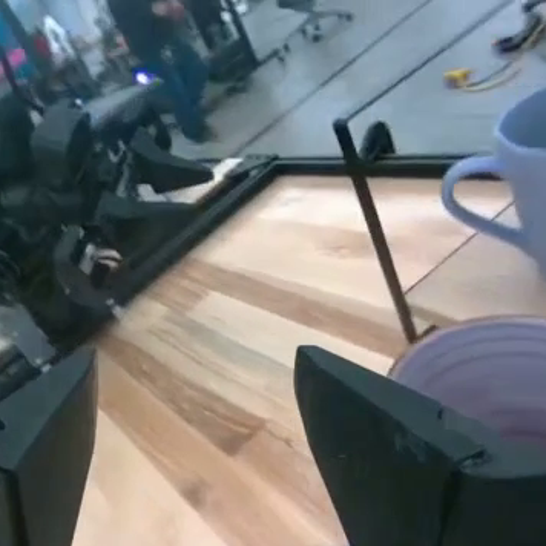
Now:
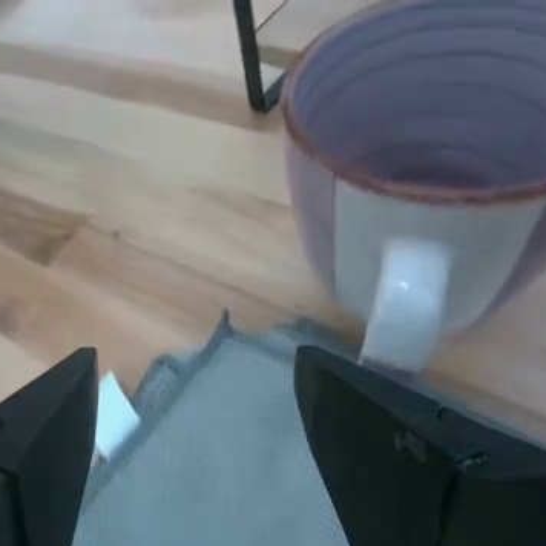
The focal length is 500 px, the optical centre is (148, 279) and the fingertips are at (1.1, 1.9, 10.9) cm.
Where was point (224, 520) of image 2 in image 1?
out of view
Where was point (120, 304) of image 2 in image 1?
[284, 501]
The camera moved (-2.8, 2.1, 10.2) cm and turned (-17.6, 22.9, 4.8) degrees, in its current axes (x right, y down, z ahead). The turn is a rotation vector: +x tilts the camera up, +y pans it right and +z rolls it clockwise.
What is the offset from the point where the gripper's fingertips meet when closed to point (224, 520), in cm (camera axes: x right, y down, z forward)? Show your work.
In image 1: out of view, so can't triangulate
Depth ≈ 16.9 cm
Right of the camera = (x - centre x) × depth / focal length = (224 - 148) × 16.9 / 500 = 2.6 cm
Down from the camera = (y - centre y) × depth / focal length = (520 - 279) × 16.9 / 500 = 8.1 cm
From the fingertips = (right, down, depth) - fingertips = (2.6, 8.1, 16.9) - (1.1, 1.9, 10.9) = (1.5, 6.2, 6.0) cm
If I closed now, would that point be between the fingertips? no
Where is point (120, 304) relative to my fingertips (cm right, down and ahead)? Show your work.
In image 1: (284, 501)
Lens distortion: small, but there's too little parallax to triangulate reliably
Depth ≈ 24.7 cm
Right of the camera = (x - centre x) × depth / focal length = (120 - 148) × 24.7 / 500 = -1.4 cm
Down from the camera = (y - centre y) × depth / focal length = (304 - 279) × 24.7 / 500 = 1.2 cm
From the fingertips = (right, down, depth) - fingertips = (-1.4, 1.2, 24.7) - (1.1, 1.9, 10.9) = (-2.5, -0.7, 13.8) cm
If I closed now, would that point be between the fingertips? no
